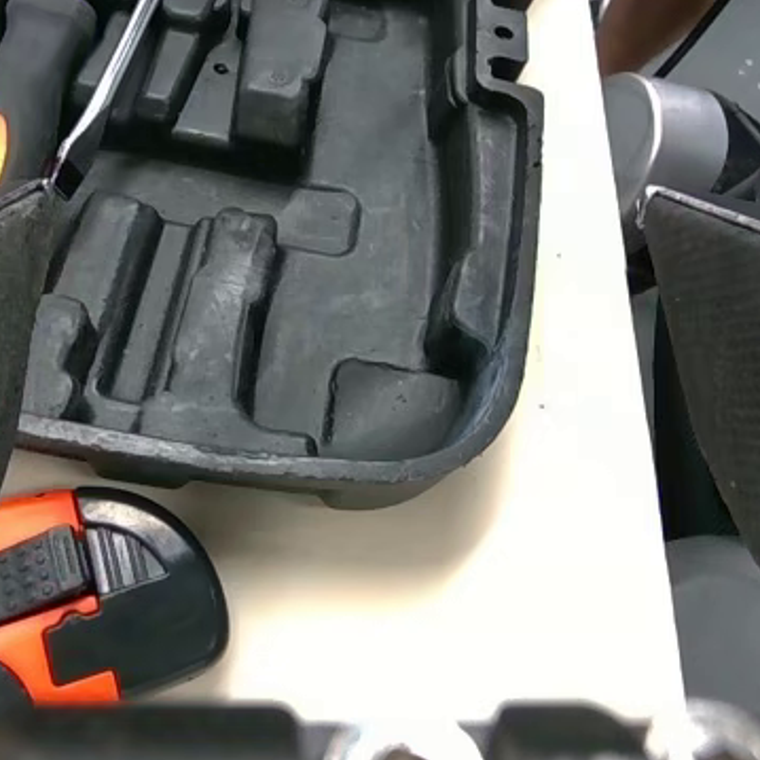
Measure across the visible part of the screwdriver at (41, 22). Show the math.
Actual size ~ 2.2 cm
Edges: (8, 5), (88, 48)
Size in the image = sqrt((88 - 8)**2 + (48 - 5)**2) = 91 px
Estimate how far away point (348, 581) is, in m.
0.165
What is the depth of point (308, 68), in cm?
21.0
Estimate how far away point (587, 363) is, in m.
0.203
